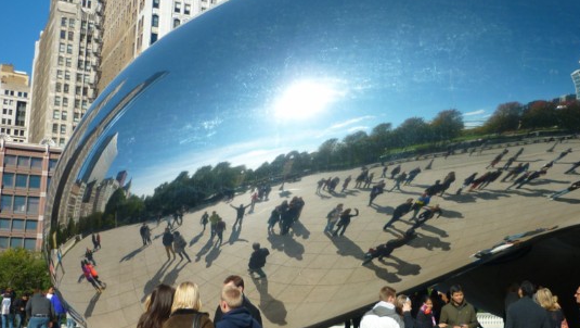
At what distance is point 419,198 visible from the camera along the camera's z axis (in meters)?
5.51

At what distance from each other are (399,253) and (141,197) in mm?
2385

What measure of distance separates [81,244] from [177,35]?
7.80ft

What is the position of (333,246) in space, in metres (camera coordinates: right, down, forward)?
(0.38, 0.71, 5.45)

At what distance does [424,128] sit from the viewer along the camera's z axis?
17.8ft

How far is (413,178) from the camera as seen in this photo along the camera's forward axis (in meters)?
5.44

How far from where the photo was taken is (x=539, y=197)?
5747 mm

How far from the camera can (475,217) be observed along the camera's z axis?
5630 mm

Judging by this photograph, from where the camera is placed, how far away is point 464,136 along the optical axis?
215 inches

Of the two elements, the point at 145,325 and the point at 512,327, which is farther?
the point at 512,327

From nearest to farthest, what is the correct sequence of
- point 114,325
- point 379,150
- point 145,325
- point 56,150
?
point 145,325
point 379,150
point 114,325
point 56,150

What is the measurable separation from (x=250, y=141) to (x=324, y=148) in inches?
25.7

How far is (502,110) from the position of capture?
5.52 meters

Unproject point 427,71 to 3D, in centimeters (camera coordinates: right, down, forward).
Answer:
(124, -83, 559)

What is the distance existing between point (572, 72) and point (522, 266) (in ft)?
14.1

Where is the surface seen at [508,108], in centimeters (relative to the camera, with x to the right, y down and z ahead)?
(196, -50, 554)

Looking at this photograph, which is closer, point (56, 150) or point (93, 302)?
point (93, 302)

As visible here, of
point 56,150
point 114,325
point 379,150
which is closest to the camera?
point 379,150

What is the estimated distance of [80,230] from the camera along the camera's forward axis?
6168 millimetres

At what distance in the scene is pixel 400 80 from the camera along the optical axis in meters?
5.57

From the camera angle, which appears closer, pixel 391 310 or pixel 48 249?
pixel 391 310

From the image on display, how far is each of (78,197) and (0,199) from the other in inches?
3075

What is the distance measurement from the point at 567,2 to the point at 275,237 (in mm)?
3712
